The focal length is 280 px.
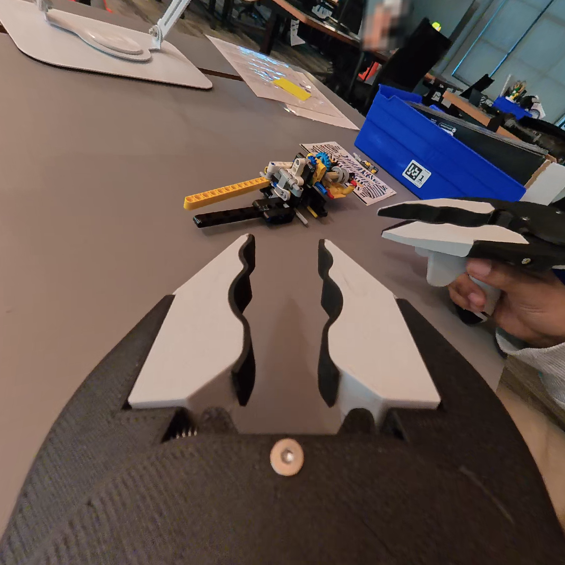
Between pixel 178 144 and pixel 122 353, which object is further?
pixel 178 144

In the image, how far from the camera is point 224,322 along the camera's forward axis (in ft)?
0.28

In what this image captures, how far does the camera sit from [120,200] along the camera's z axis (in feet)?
0.72

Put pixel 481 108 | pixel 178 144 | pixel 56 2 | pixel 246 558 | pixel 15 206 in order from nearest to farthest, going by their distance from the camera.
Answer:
pixel 246 558
pixel 15 206
pixel 178 144
pixel 56 2
pixel 481 108

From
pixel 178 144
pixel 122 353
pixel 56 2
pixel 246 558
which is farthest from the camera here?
pixel 56 2

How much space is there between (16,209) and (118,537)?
216mm

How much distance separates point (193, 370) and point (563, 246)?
26.5cm

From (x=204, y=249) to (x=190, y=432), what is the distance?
171 mm

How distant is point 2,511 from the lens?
0.363ft

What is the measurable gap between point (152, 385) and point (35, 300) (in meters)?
0.13

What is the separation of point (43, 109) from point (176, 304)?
0.28m

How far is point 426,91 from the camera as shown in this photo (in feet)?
12.30

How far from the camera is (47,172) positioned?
0.683 feet

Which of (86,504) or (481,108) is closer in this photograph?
(86,504)

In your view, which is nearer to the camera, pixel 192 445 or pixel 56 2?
pixel 192 445

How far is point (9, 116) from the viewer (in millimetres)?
227

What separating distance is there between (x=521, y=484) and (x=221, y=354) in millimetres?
66

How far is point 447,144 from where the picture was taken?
1.336 ft

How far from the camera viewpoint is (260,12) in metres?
4.37

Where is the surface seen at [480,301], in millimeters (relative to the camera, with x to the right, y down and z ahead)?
(184, 17, 255)

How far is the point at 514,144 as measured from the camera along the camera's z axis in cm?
39.5

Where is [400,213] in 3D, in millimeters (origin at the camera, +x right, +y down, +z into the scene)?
(110, -64, 252)

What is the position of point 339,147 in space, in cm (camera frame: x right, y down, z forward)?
(10.2, -24.0, 47.8)
